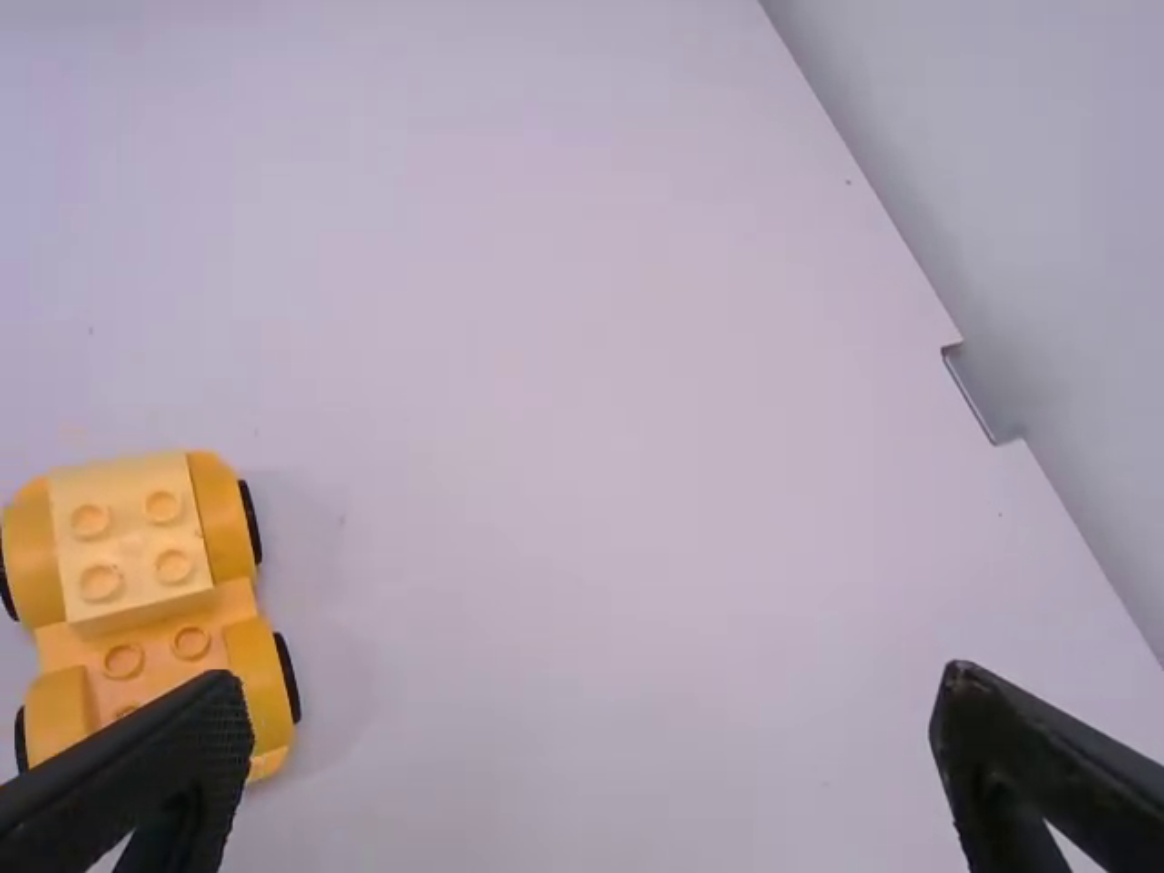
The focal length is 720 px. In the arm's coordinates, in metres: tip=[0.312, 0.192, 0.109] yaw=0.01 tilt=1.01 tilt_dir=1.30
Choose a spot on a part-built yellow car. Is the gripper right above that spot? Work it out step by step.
Part-built yellow car: pixel (133, 528)
Spot straight below the gripper: (396, 774)
Error right in the image ≈ -0.079 m
Error up in the image ≈ 0.053 m
Image right, in the arm's axes = (cos(yaw), sin(yaw)) = (cos(0.01), sin(0.01)) = (1.000, 0.010)
Image up, in the arm's axes = (-sin(yaw), cos(yaw)) = (-0.010, 1.000)
Move = error right · image right + error up · image up = -0.079 · (1.000, 0.010) + 0.053 · (-0.010, 1.000) = (-0.080, 0.052) m
New position = tip + move = (0.312, 0.192) + (-0.080, 0.052) = (0.232, 0.244) m
Distance to move = √((-0.080)² + 0.052²) = 0.095 m
Lined up (within 0.02 m)? 0.095 ≥ 0.02, so no
